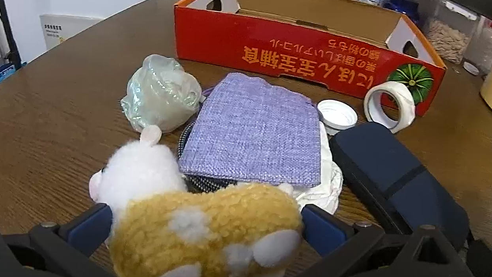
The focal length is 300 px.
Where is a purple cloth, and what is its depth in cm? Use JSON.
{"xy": [255, 130], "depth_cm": 22.1}
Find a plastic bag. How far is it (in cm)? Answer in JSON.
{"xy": [163, 96], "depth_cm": 22.9}
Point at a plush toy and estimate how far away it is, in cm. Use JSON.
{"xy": [235, 235], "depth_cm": 12.7}
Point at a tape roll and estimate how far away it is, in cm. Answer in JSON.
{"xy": [397, 90], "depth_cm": 23.6}
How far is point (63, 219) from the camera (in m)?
0.19
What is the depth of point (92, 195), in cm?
18.5
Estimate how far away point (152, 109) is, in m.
0.23
